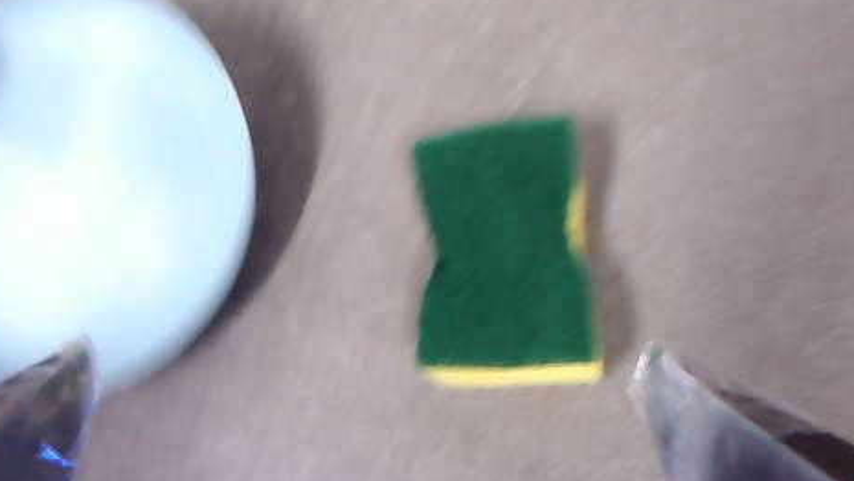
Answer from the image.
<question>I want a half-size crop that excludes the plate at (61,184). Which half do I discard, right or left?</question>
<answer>left</answer>
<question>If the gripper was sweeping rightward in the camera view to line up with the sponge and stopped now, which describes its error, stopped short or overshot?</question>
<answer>stopped short</answer>
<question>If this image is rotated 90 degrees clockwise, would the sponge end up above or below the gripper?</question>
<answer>below</answer>
